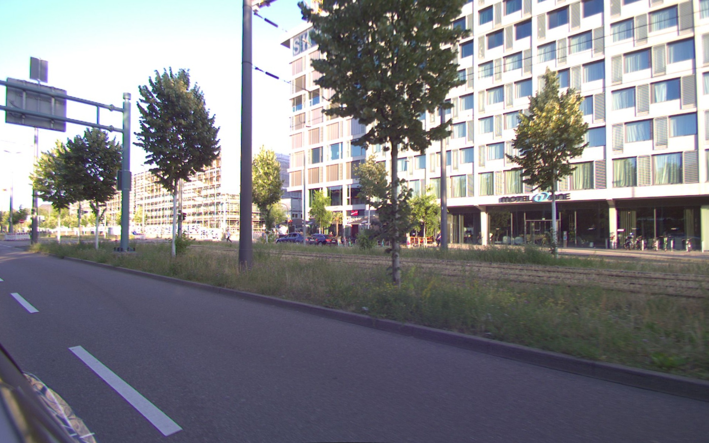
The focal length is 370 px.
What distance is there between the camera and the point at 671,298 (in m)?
6.66

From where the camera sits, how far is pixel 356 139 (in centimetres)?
647

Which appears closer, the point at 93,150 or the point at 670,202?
the point at 93,150

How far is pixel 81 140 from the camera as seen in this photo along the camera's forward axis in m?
19.6

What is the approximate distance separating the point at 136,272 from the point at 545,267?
13.5 meters

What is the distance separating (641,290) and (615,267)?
5.52 meters

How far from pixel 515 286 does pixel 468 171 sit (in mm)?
33417

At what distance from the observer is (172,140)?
13915mm

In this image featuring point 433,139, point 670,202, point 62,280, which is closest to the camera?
point 433,139

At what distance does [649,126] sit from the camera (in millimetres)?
29358

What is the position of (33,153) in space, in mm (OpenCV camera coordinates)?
(-26245, -5414, 30687)

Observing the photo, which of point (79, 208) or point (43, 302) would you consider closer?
point (43, 302)

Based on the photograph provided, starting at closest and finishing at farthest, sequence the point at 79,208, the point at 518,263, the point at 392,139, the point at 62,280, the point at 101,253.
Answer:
the point at 392,139 → the point at 62,280 → the point at 518,263 → the point at 101,253 → the point at 79,208

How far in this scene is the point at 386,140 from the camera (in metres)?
6.54

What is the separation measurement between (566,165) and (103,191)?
2240 centimetres

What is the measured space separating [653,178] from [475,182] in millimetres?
14374

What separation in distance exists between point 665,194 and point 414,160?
23341mm

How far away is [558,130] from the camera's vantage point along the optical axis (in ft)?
49.7

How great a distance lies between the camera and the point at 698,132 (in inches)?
1082

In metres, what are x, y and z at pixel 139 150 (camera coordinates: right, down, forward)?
(-7.92, -2.58, 13.95)

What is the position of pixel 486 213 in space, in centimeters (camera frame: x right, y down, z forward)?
(1485, -66, 3988)

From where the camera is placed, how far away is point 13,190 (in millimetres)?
52334

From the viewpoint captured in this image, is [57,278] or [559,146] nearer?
[57,278]
